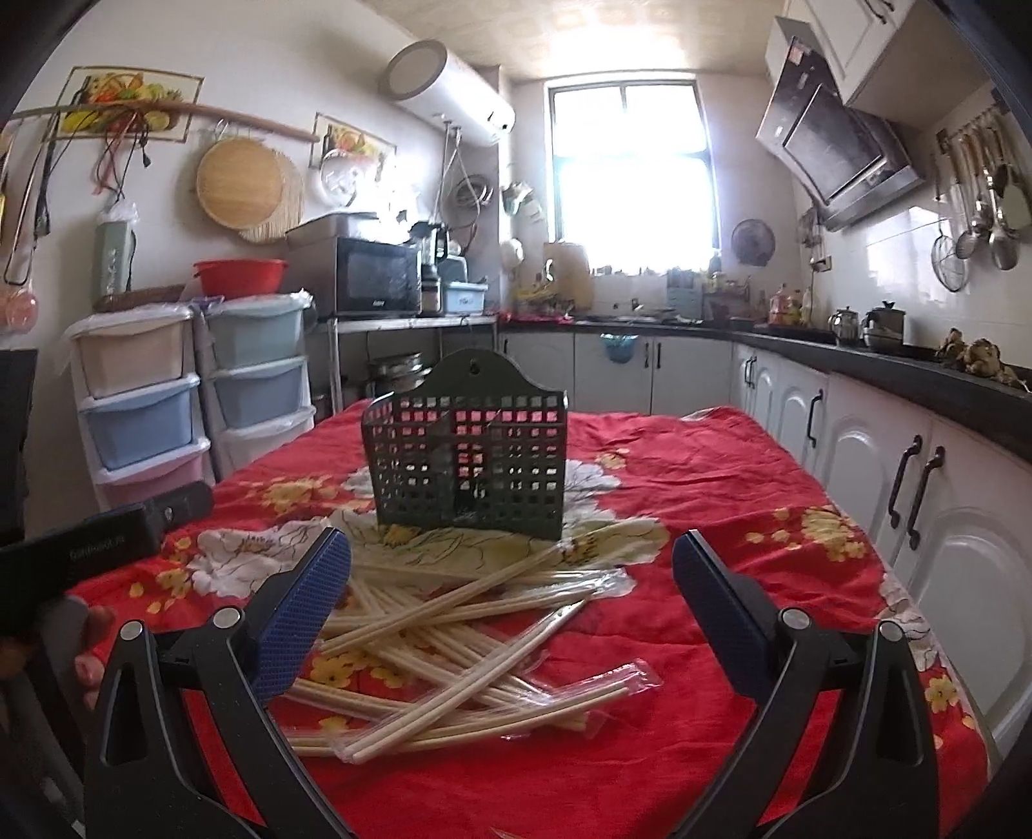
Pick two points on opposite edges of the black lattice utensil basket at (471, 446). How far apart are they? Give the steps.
Real size ≈ 17.4 cm
Edges: (362, 433), (566, 447)
Size in pixels = √((566 − 362)² + (447 − 433)²) = 204 px
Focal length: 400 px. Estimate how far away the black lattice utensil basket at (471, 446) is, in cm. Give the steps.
Depth = focal length × real size / size in pixels = 400 × 17.4 / 204 = 34.1 cm
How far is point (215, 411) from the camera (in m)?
0.818
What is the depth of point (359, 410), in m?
0.763
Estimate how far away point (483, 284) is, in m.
2.020
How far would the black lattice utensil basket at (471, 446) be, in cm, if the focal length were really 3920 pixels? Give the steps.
Depth = focal length × real size / size in pixels = 3920 × 17.4 / 204 = 334.4 cm
